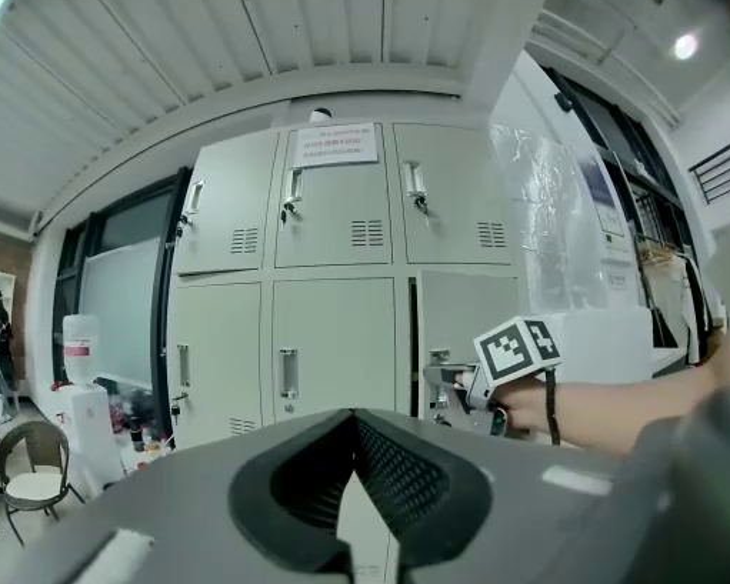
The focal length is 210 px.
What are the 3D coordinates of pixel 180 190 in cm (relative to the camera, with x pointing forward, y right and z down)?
(131.4, -143.9, -83.6)

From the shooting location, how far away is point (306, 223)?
474 mm

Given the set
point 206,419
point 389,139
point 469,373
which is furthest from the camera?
point 389,139

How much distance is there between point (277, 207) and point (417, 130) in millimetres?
430

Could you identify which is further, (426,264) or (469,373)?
(426,264)

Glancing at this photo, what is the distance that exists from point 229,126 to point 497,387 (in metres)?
1.89

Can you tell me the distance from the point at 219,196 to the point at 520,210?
0.85 m

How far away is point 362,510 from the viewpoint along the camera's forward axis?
0.35 meters

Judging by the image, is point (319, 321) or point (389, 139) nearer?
point (319, 321)

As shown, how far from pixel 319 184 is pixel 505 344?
0.50 metres

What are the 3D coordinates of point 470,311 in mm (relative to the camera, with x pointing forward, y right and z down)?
(423, 220, 39)

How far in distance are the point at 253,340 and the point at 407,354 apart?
0.33m

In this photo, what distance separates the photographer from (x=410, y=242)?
461mm

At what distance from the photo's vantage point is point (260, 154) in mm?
514

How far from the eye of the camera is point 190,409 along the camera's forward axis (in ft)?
1.30

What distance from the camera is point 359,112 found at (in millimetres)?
1099

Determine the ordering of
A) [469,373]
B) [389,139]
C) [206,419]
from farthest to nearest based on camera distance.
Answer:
[389,139] → [206,419] → [469,373]

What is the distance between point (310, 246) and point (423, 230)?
251 millimetres

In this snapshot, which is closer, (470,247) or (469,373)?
(469,373)

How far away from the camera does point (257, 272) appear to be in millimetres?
454

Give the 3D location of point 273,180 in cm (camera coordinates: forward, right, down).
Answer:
(49.8, -23.0, -28.8)

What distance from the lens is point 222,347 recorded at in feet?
1.39

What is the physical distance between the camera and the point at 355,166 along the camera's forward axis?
0.50m
